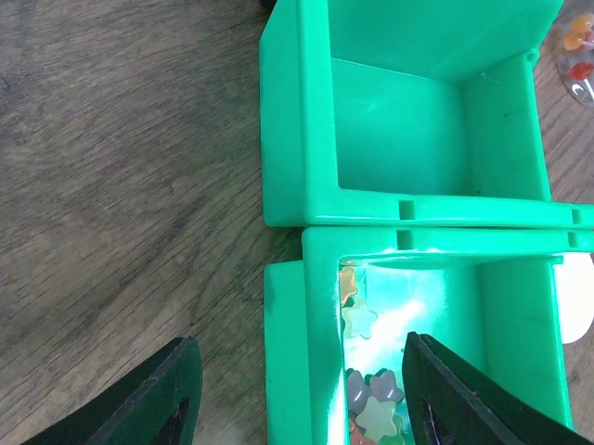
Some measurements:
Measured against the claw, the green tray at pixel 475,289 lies right.
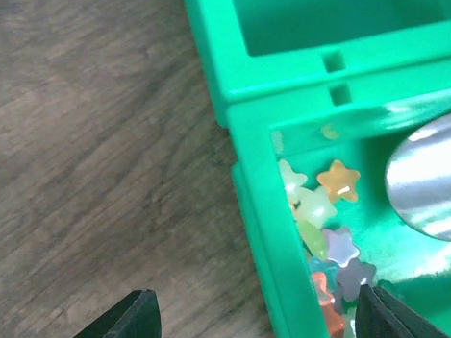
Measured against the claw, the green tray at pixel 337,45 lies right.
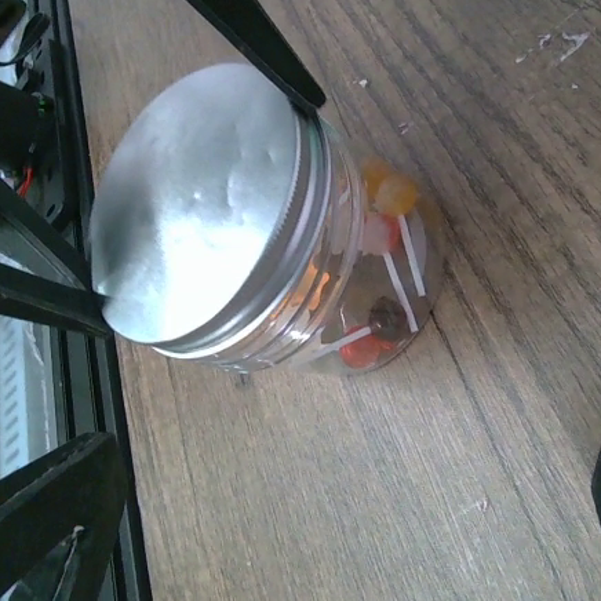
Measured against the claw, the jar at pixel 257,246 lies left.
